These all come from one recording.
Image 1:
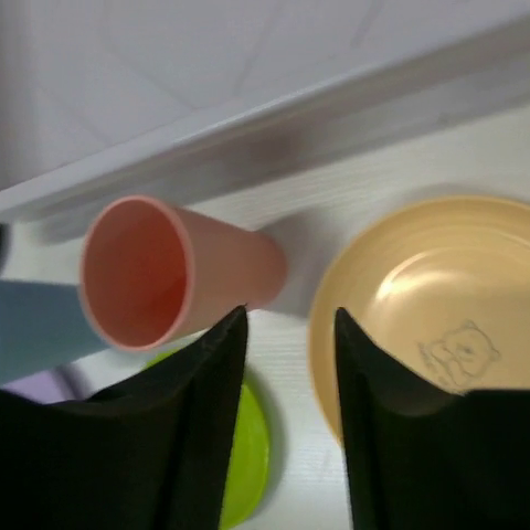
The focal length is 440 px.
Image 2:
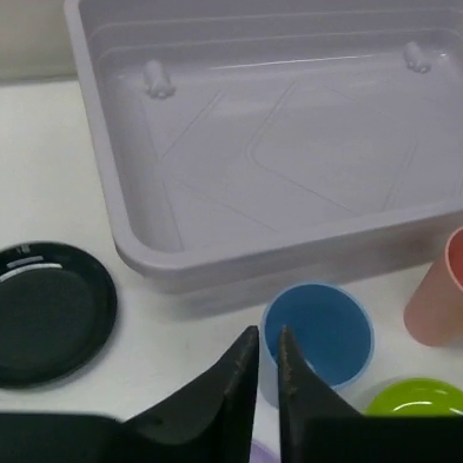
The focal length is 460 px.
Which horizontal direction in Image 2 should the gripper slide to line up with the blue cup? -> right
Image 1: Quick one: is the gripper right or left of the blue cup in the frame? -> right
